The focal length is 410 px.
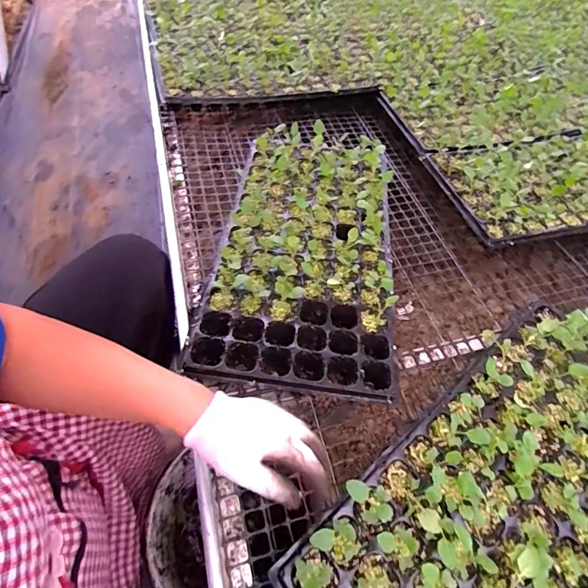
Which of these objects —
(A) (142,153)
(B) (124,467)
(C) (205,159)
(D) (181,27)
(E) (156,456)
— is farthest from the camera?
(A) (142,153)

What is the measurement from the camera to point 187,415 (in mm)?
387

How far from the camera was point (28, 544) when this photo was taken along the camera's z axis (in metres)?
0.28

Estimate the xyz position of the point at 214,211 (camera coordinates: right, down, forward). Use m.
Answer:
(-0.139, -0.147, 0.718)

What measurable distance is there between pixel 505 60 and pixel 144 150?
1.10 metres

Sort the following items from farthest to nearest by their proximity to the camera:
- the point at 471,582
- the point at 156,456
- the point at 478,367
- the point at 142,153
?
the point at 142,153 > the point at 156,456 > the point at 478,367 > the point at 471,582

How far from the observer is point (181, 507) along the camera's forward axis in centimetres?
71.0

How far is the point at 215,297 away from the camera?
572 mm

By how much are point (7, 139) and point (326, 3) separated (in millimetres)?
1055

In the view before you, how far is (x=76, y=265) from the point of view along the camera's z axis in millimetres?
559

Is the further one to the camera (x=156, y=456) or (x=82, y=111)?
(x=82, y=111)

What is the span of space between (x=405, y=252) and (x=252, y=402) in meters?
0.71

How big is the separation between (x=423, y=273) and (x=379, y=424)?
394mm

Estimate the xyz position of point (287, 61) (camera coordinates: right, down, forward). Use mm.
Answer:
(-15, -567, 960)

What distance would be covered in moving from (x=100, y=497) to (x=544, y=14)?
1686 mm

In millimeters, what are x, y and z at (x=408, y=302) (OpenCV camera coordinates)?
(310, 22, 1093)

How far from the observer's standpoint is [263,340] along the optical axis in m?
0.54

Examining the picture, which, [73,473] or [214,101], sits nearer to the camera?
[73,473]

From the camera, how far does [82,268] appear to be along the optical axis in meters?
0.56

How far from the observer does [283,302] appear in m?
0.58

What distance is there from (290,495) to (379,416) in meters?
0.61

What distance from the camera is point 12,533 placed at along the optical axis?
0.879 feet

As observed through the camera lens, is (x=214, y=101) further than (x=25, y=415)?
Yes
